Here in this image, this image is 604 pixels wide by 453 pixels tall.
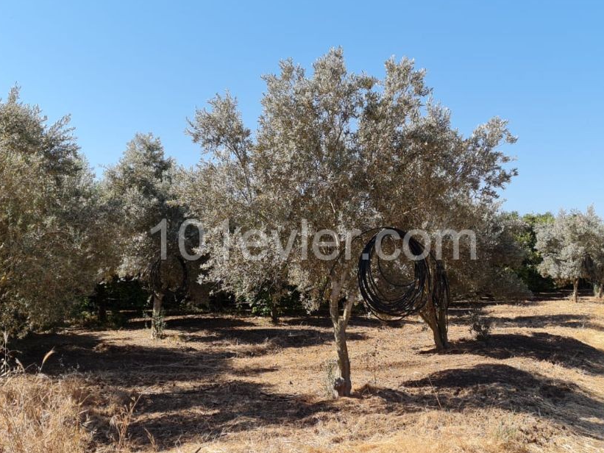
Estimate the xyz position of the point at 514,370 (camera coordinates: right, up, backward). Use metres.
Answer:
(4.76, -3.22, -10.76)

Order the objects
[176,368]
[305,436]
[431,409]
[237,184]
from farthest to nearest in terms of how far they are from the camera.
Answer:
[176,368]
[237,184]
[431,409]
[305,436]

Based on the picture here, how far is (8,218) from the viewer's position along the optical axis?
941 centimetres

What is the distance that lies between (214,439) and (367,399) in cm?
320

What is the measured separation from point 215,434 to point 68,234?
230 inches

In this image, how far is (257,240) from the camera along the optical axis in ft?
29.1

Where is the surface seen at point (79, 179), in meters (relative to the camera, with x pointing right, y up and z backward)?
(-5.46, 1.16, -12.16)

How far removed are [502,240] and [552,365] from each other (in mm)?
11970

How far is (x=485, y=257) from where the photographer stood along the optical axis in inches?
704

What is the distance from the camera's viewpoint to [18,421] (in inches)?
178

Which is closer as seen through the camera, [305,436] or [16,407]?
[16,407]

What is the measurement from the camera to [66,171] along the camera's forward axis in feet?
38.0

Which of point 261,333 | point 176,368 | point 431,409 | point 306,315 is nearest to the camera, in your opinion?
point 431,409

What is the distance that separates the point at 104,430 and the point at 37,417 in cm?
213

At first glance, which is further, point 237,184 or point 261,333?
point 261,333

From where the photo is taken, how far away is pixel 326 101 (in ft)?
27.9

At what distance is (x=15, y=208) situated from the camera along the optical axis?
9326mm

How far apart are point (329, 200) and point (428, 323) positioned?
6.60 meters

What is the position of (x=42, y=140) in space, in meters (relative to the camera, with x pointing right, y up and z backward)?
(-5.68, 1.88, -10.86)

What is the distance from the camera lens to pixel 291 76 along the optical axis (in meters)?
8.81

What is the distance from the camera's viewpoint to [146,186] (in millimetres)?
18477

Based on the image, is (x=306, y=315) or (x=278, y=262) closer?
(x=278, y=262)

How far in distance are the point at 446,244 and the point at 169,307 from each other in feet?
57.2
